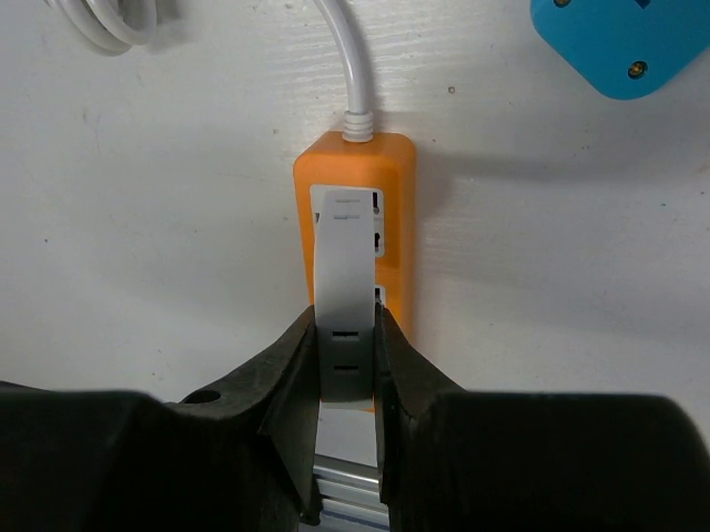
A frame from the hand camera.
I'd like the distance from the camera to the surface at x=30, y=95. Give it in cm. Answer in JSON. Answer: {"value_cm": 24.9}
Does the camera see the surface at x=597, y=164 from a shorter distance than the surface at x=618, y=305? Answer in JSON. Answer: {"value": true}
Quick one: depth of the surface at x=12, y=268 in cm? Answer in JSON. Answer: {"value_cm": 34.6}
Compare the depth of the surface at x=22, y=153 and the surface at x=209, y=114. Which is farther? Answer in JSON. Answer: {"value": "surface at x=22, y=153"}
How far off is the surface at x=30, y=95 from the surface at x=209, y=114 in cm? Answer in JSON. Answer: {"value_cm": 11.8}
